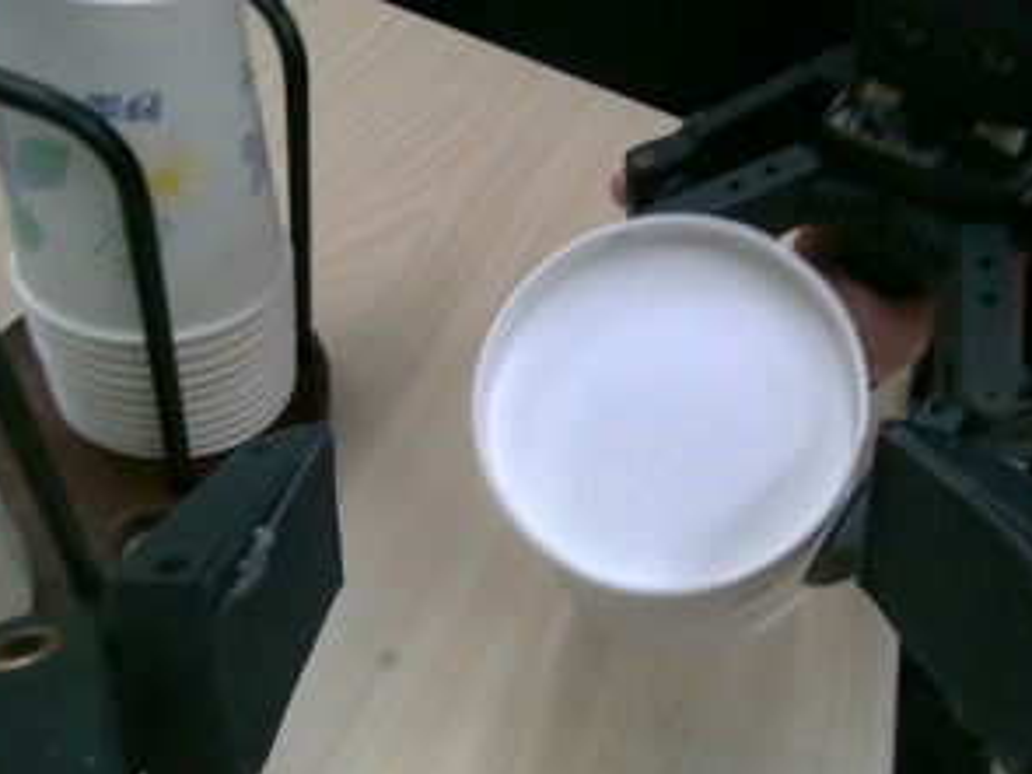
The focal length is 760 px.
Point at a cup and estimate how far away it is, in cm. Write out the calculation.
Position in the image: (669, 394)
Edges: (486, 340), (840, 500)
Apparent size = √((840 - 486)² + (500 - 340)²) = 388 px
Physical size ≈ 5.3 cm
Depth = focal length × physical size / apparent size = 760 × 5.3 / 388 = 10.4 cm
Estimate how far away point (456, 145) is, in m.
0.407
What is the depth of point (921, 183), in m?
0.175
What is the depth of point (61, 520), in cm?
17.5
